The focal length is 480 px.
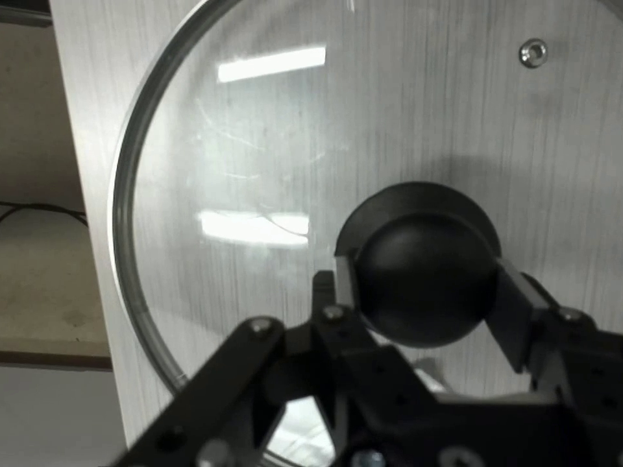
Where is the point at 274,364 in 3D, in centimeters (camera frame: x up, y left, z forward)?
(-3.1, 0.8, 11.1)

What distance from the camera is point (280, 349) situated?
113 mm

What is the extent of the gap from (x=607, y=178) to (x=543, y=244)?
35 mm

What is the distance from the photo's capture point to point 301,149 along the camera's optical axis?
0.203m

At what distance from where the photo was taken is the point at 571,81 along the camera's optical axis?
0.175 meters

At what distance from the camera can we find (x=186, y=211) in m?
0.220

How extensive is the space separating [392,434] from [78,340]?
1.345 m

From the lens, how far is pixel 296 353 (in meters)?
0.116

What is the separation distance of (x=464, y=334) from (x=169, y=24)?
0.168 meters

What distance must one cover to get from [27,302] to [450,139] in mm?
1322

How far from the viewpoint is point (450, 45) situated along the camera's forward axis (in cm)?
18.0

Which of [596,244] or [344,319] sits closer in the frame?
[344,319]

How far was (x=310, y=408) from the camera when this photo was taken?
0.230 m

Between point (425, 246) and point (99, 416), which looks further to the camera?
point (99, 416)

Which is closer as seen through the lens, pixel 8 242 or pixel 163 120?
pixel 163 120

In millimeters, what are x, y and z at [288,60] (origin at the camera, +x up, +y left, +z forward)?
(70, 9, 193)

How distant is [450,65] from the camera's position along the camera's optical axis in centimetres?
18.2

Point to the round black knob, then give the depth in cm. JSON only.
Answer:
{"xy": [427, 275], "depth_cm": 15.0}
